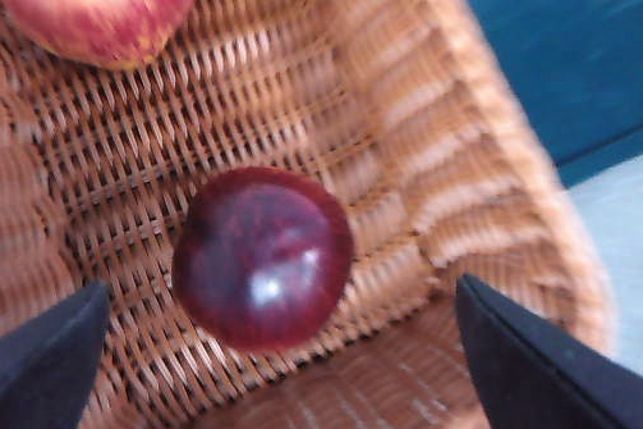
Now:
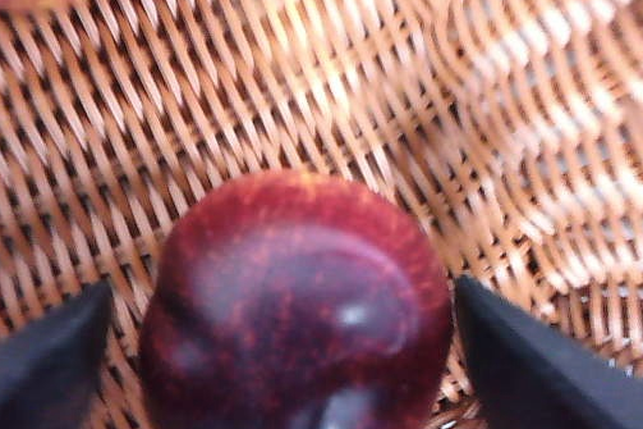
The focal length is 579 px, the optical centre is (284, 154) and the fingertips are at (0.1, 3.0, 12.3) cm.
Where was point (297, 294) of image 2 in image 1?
[265, 213]
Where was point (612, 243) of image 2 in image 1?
[467, 229]
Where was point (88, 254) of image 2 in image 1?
[135, 224]
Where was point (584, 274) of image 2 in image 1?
[455, 251]
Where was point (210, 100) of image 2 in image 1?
[218, 131]
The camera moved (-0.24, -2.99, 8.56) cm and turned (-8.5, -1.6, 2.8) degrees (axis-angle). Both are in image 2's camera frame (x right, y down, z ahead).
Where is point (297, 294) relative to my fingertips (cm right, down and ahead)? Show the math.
Match in image 1: (265, 213)
Lens distortion: small
With the camera's turn undone = (265, 213) rotated by (8.5, 1.6, -2.8) degrees = (282, 127)
Shift in y = 127 - 294 = -167 px
Pixels from centre = 127 - 154 = -27 px
Depth = (focal length × move down - pixels from centre × move ahead) / shift = (579 × (-2.99) - (-27) × 8.56) / (-167) = (-1731.21 - (-231.12)) / (-167) = -1500.09 / (-167) = 9.0 cm
Right of the camera = (x - centre x) × depth / focal length = (297 - 284) × 9.0 / 579 = 0.2 cm
Down from the camera = (y - centre y) × depth / focal length = (294 - 154) × 9.0 / 579 = 2.2 cm
From the fingertips = (right, down, depth) - fingertips = (0.2, 2.2, 9.0) - (0.1, 3.0, 12.3) = (0.1, -0.8, -3.3) cm
Between the fingers? no
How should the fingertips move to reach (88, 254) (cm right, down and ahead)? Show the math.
Match in image 1: (135, 224)
Lens distortion: small
With the camera's turn undone = (135, 224) rotated by (8.5, 1.6, -2.8) degrees = (155, 144)
Shift in y = 144 - 254 = -110 px
Pixels from centre = 144 - 154 = -10 px
Depth = (focal length × move down - pixels from centre × move ahead) / shift = (579 × (-2.99) - (-10) × 8.56) / (-110) = (-1731.21 - (-85.6)) / (-110) = -1645.61 / (-110) = 15.0 cm
Right of the camera = (x - centre x) × depth / focal length = (88 - 284) × 15.0 / 579 = -5.1 cm
Down from the camera = (y - centre y) × depth / focal length = (254 - 154) × 15.0 / 579 = 2.6 cm
From the fingertips = (right, down, depth) - fingertips = (-5.1, 2.6, 15.0) - (0.1, 3.0, 12.3) = (-5.2, -0.4, 2.7) cm
Between the fingers? no
